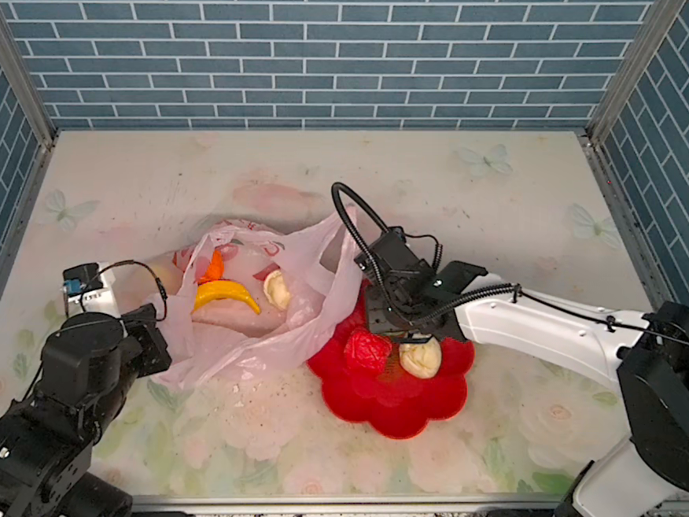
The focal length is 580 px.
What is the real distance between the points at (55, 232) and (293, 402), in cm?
54.3
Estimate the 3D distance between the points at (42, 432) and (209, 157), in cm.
73.2
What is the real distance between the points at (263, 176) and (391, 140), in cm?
28.6
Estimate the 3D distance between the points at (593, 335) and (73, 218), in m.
0.90
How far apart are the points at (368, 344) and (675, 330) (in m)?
0.46
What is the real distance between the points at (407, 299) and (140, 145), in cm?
74.4
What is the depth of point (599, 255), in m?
1.06
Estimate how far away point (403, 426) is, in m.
0.80
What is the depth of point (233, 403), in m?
0.87
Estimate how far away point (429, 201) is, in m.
1.12
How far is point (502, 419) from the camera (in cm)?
86.2
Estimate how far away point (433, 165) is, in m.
1.19
